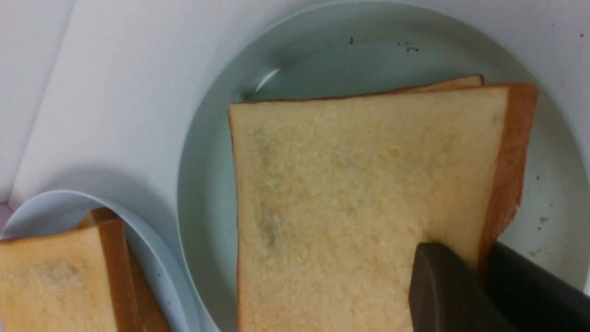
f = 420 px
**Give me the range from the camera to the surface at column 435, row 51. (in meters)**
The depth is 0.183 meters.

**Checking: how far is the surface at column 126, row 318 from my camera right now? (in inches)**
I'd say 9.3 inches.

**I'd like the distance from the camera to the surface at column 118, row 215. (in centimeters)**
It's roughly 25.3 centimeters from the lens.

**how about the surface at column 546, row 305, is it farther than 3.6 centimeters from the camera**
yes

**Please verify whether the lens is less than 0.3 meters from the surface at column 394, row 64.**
yes

